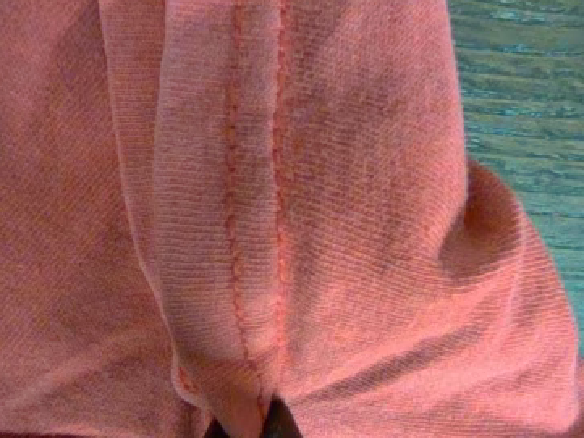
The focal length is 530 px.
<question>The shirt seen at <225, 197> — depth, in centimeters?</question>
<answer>~8.2 cm</answer>
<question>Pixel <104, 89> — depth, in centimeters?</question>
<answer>~8.0 cm</answer>
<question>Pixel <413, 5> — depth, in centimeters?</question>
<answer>~8.4 cm</answer>
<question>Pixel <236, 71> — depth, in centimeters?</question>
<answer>~7.9 cm</answer>
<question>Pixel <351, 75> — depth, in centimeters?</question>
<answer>~8.3 cm</answer>
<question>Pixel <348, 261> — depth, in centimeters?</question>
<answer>~8.8 cm</answer>
